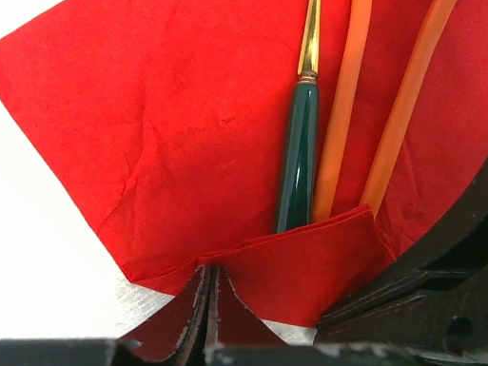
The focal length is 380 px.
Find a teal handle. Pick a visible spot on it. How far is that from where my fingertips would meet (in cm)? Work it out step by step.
Where the fingertips would meet: pixel (214, 273), depth ≈ 14.9 cm
Teal handle: pixel (293, 212), depth ≈ 14.9 cm
Forward = object depth - fingertip depth = 14.9 - 14.9 = 0.0 cm
Right of the fingertips ≈ 3.1 cm
Down from the fingertips ≈ -2.4 cm
Distance = √(forward² + right² + down²) = √(0.0² + 3.1² + (-2.4)²) = 3.9 cm
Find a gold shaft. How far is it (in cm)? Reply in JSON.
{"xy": [310, 48], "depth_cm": 14.2}
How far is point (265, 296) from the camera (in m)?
0.156
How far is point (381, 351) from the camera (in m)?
0.034
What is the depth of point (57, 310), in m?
0.150
